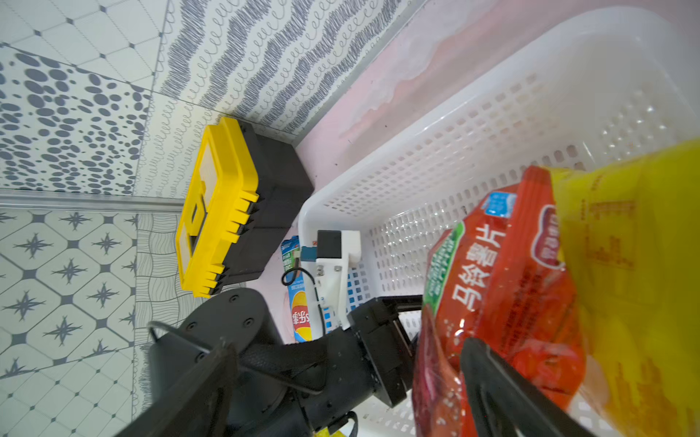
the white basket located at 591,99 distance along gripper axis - 4.7 inches
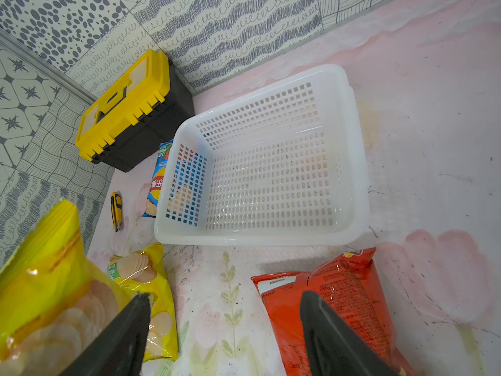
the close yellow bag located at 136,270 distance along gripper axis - 9.6 inches
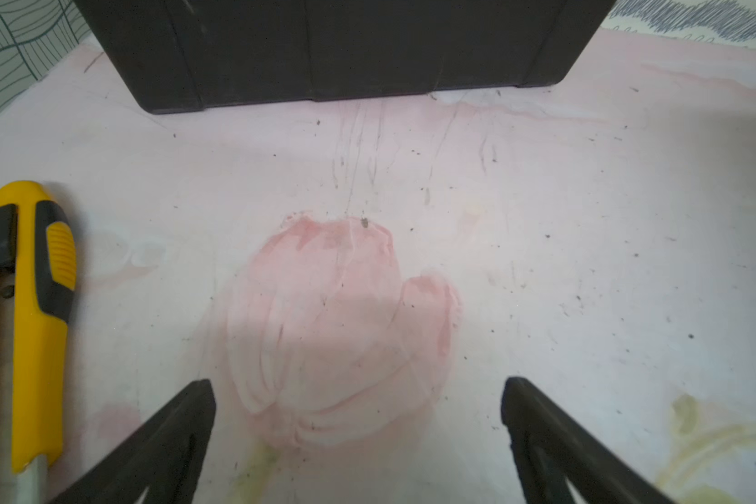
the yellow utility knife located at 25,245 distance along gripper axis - 2.3 inches
